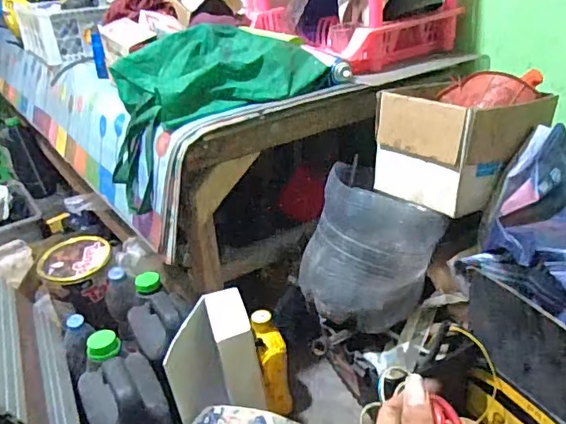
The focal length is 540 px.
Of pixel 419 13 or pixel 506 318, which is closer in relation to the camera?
pixel 506 318

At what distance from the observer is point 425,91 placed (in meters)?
1.050

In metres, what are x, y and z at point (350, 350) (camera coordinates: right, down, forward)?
(0.126, 0.257, 0.991)

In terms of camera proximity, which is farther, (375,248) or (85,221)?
(85,221)

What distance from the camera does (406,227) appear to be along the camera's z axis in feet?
3.122

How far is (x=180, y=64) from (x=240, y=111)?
17.8 cm

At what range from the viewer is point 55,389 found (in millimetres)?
934

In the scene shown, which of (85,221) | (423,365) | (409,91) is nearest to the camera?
(423,365)

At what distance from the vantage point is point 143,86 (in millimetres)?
1023

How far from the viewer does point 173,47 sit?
1.040m

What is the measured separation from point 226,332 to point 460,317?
1.447 feet

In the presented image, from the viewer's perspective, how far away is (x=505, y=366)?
0.892 m

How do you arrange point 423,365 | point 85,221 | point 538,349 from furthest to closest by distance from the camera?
point 85,221, point 423,365, point 538,349

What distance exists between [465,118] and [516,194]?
15.1 centimetres

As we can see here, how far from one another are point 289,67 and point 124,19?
0.454m

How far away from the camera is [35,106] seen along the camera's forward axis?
1640 millimetres

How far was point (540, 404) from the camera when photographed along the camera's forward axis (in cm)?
84.8

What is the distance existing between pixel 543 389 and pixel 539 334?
0.099 meters

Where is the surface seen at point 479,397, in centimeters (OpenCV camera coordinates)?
(36.4, 34.3, 98.4)

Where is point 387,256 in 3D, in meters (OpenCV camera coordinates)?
(0.189, 0.080, 0.966)

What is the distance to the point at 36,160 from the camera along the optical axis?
2086 mm

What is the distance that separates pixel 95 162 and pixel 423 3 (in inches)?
31.00
